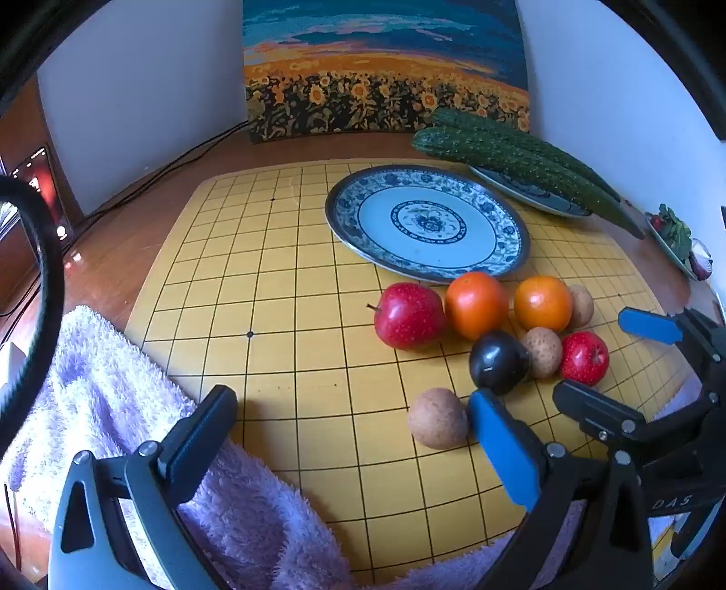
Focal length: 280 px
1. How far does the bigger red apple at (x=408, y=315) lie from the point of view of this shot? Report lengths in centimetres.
10.9 centimetres
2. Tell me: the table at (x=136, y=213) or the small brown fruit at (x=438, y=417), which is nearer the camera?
the small brown fruit
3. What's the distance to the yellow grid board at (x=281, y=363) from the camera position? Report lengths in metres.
0.126 metres
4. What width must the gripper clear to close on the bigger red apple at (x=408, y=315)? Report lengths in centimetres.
3.0 centimetres
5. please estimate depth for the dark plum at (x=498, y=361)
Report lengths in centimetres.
9.9 centimetres
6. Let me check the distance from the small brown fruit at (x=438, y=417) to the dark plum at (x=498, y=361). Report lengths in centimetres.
3.5 centimetres
